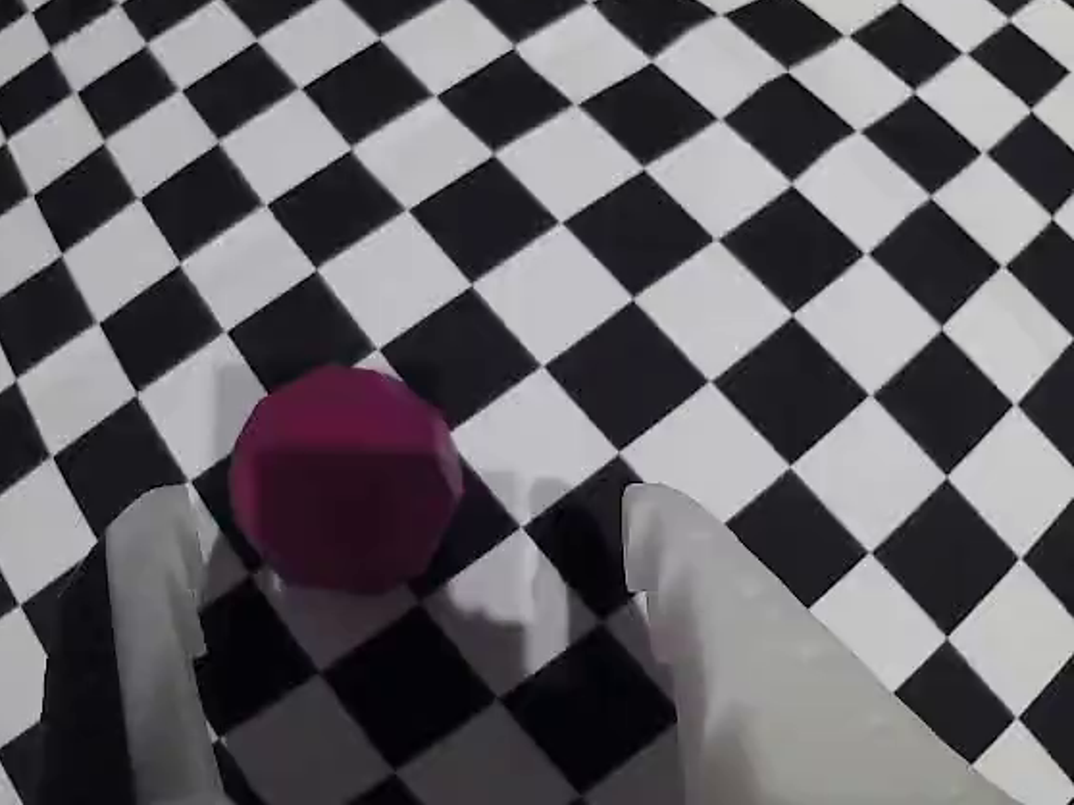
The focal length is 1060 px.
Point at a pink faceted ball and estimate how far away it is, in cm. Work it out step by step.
Position in the image: (345, 463)
Edges: (231, 466), (461, 492)
Apparent span = √((461 - 231)² + (492 - 466)²) = 231 px
Actual span ≈ 3.3 cm
Depth = focal length · actual span / apparent span = 1060 · 3.3 / 231 = 15.1 cm
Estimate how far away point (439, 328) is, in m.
0.18
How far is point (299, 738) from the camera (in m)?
0.15
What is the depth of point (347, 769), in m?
0.15
